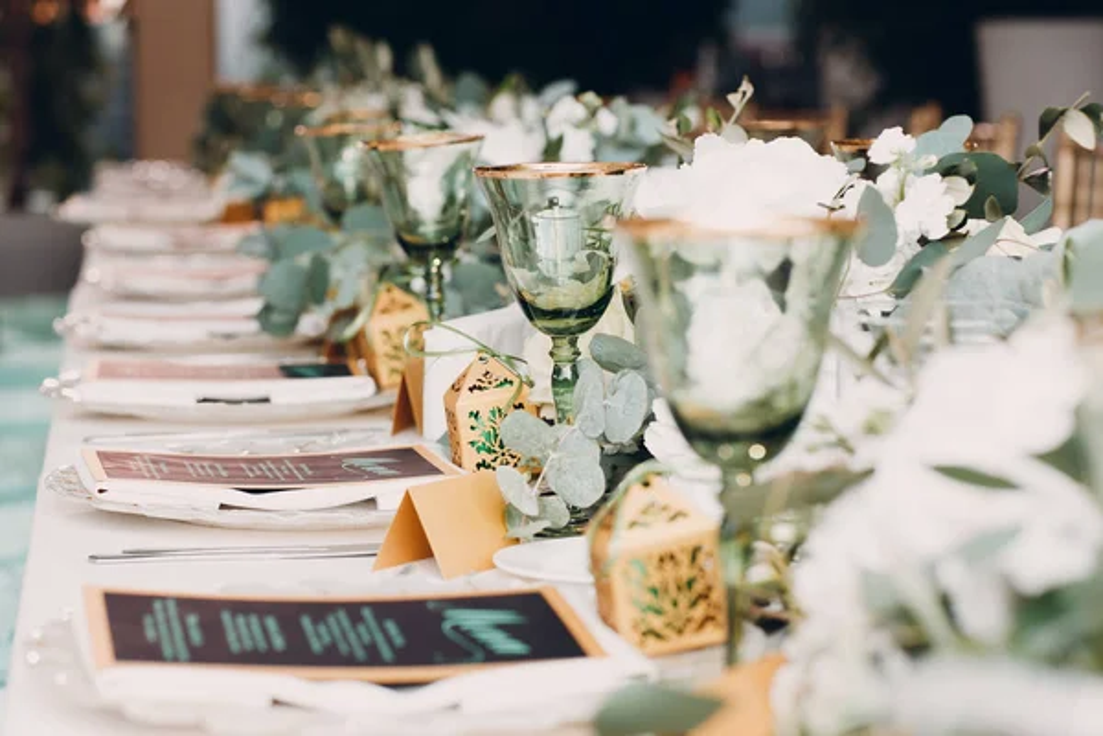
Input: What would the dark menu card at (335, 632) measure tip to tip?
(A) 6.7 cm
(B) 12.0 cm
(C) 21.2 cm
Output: C
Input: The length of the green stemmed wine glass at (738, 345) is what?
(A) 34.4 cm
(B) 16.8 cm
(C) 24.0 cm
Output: B
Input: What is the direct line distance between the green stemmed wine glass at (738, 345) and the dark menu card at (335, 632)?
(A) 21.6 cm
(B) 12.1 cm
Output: A
